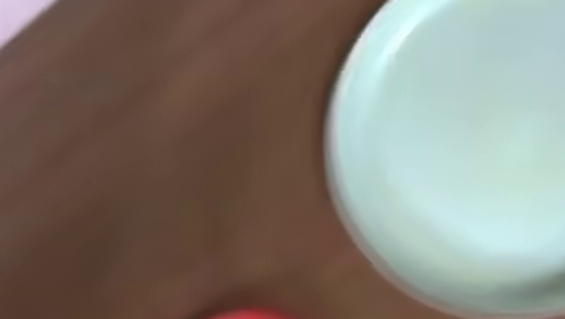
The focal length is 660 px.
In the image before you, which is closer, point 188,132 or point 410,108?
point 410,108

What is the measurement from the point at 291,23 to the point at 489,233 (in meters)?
0.178

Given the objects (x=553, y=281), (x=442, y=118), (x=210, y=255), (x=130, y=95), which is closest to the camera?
(x=553, y=281)

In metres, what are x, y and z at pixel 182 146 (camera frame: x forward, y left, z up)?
(0.422, 0.061, 0.008)

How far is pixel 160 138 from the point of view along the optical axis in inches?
16.98

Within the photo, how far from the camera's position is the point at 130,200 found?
16.98 inches

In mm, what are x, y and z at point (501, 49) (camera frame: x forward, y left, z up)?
(331, -114, 57)

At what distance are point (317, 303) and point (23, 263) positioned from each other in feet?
0.720

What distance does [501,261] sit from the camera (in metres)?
0.312

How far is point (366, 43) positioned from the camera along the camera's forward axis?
13.70 inches

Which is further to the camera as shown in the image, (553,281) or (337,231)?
(337,231)

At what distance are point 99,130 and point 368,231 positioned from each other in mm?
214

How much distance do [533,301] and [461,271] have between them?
3.8 centimetres

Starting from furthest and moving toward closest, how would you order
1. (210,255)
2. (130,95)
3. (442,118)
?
(130,95), (210,255), (442,118)

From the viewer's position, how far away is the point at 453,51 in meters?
0.342

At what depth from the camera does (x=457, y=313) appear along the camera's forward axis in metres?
0.320

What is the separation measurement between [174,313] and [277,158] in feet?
0.363

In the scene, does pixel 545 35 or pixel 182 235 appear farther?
pixel 182 235

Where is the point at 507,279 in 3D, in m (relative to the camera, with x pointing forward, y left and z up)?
(0.308, -0.110, -0.059)

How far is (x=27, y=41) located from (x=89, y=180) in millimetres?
131

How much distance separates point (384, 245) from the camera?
33.1 cm

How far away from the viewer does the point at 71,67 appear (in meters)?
0.482

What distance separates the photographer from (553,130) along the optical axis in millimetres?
312
